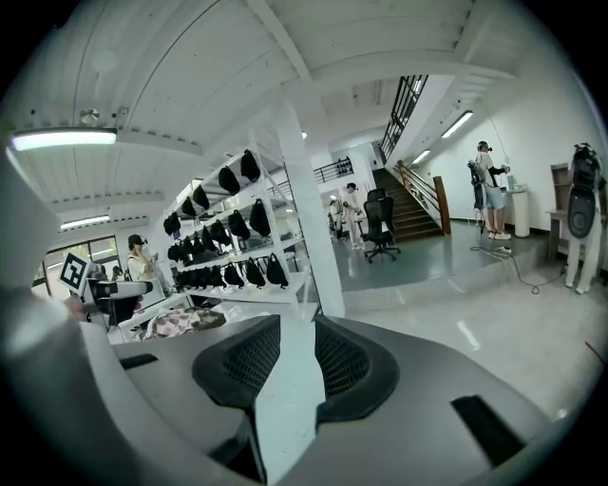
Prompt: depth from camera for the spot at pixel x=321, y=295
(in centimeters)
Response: 149.9 centimeters

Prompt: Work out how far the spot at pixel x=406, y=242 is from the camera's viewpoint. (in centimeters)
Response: 263.8 centimeters

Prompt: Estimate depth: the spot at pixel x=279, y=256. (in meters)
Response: 1.053 meters

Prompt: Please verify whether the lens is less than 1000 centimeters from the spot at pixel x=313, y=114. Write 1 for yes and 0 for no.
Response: 1

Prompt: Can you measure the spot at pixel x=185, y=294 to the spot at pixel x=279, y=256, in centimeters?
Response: 130.5 centimeters

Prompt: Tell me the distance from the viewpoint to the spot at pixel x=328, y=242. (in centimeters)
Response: 141.2 centimeters

